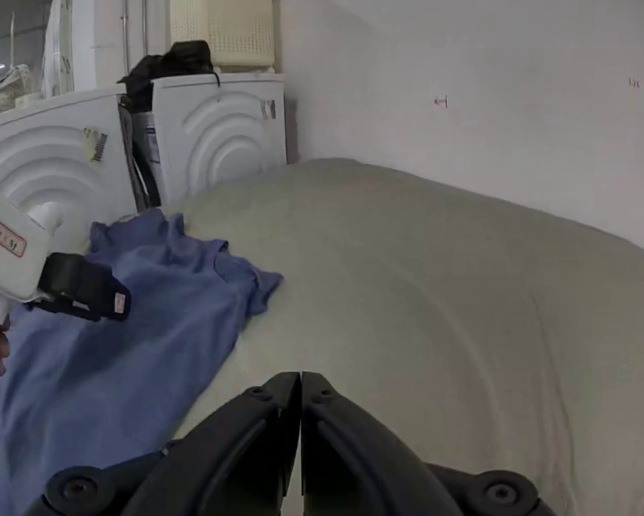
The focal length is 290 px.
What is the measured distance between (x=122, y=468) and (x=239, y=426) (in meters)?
0.03

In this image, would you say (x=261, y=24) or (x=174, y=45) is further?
(x=261, y=24)

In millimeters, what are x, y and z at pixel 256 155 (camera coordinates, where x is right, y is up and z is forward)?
(-241, 384, 1036)

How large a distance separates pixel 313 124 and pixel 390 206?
71.6cm

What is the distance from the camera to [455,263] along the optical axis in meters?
0.43

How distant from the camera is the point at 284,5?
38.01 inches

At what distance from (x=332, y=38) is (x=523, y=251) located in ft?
3.34

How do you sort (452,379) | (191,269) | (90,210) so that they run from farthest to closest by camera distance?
(90,210)
(191,269)
(452,379)

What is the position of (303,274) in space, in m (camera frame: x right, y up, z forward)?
(-0.025, -0.023, 0.406)

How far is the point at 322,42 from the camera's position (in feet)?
3.17

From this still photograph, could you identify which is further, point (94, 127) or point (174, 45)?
point (174, 45)

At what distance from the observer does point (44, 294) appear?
19.7 centimetres

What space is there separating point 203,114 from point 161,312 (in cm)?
71.8

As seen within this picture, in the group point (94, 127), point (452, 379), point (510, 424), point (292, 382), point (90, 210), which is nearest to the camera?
point (292, 382)

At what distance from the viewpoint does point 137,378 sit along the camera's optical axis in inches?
9.41

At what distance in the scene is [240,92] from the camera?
877mm

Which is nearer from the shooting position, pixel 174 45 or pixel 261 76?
pixel 174 45

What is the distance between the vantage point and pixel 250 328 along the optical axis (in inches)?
12.28

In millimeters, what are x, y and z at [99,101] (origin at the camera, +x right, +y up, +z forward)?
(-571, 405, 537)

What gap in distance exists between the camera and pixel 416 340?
0.29 meters

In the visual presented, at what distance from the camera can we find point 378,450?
61 millimetres

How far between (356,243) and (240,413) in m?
0.42

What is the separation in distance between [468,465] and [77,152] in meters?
0.94
